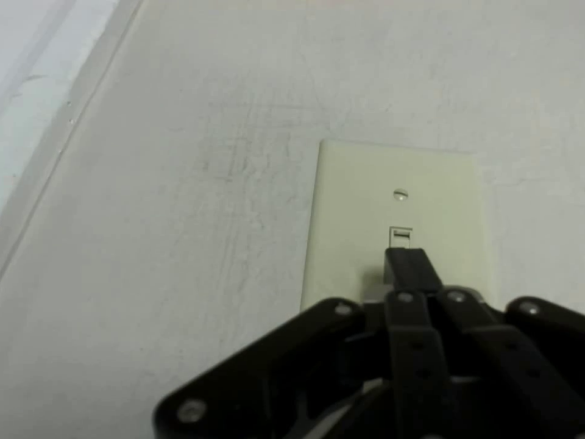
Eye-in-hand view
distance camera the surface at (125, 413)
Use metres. Maybe 0.16m.
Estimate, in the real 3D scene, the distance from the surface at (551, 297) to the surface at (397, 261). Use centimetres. My estimate is 8cm.
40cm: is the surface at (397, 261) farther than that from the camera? no
